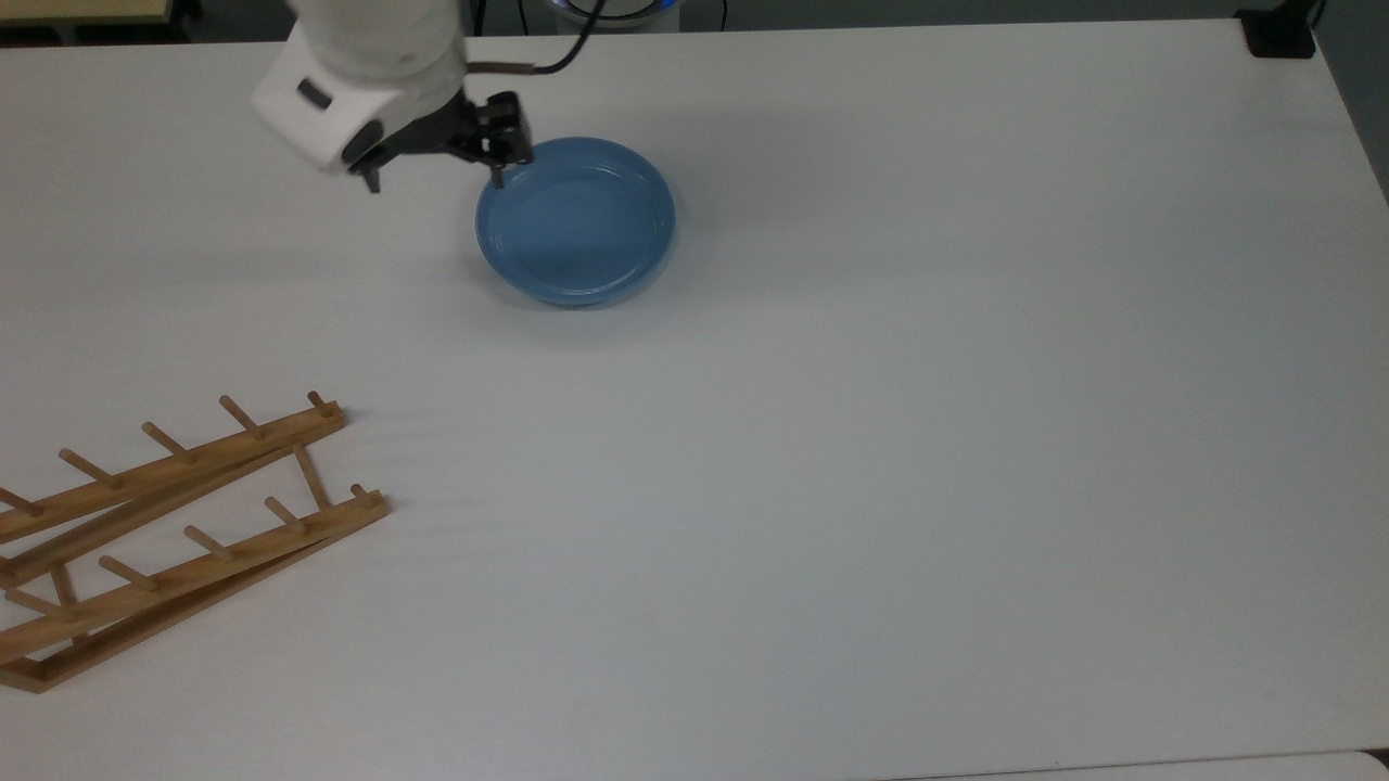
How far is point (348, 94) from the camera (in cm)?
54.3
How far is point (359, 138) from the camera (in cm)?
55.9
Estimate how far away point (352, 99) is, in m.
0.544
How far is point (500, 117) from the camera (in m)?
0.666
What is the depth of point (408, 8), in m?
0.489
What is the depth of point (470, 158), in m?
0.693
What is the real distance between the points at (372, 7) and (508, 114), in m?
0.190
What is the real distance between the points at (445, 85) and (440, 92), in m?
0.006
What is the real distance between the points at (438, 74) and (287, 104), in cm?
8.6
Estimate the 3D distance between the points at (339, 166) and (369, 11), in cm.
11.1
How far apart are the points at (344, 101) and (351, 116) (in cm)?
0.9
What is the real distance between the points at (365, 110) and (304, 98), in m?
0.036
